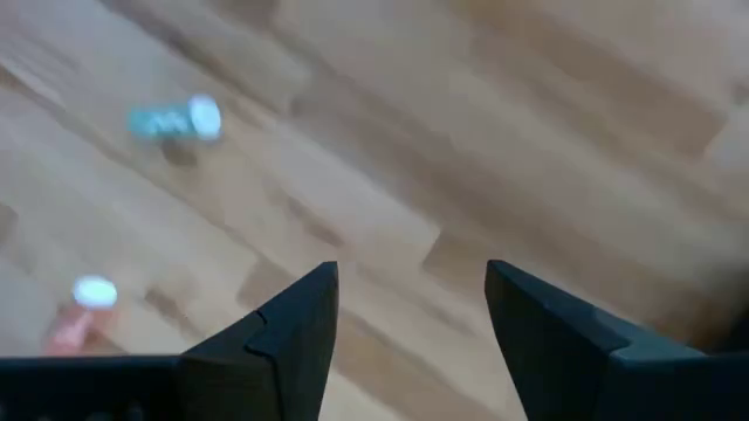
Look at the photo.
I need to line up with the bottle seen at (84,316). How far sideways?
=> left: 246 mm
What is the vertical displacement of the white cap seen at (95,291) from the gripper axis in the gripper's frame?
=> down: 103 mm
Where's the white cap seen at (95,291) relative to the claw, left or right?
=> left
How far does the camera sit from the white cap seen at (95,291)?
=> about 286 mm
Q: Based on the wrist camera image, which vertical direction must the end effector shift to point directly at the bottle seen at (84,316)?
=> down
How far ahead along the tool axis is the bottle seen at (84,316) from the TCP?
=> about 151 mm
